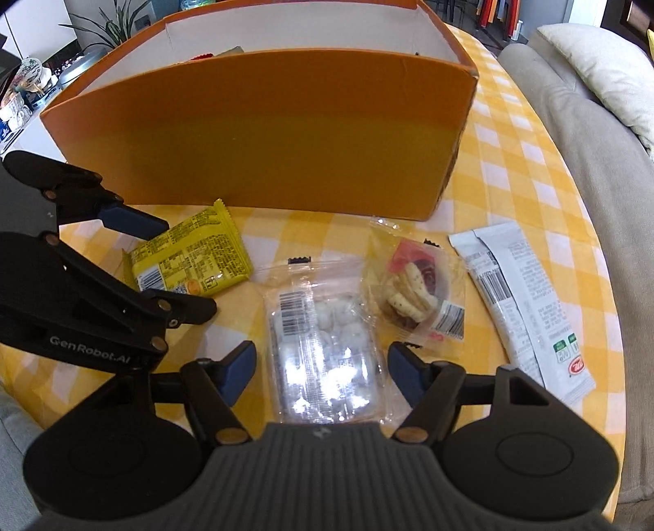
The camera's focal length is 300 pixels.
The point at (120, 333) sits 9 cm from the camera.
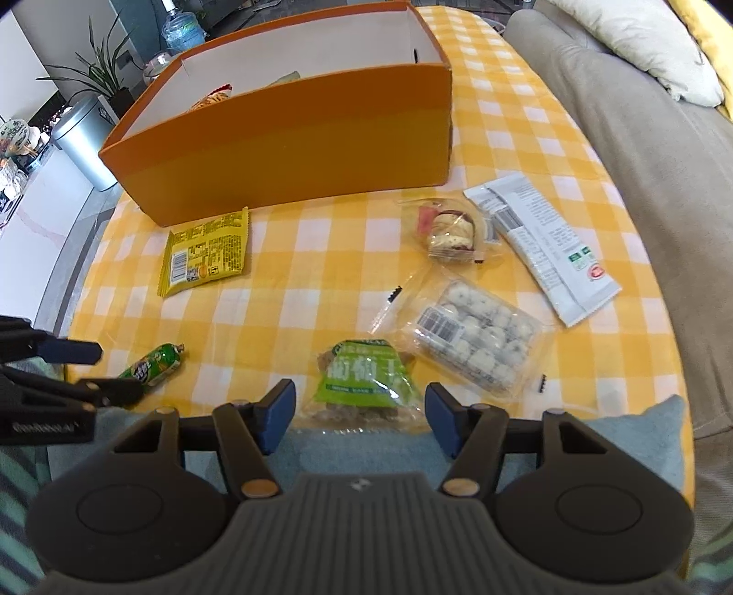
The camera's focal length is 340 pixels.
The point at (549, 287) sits 21 cm from the camera.
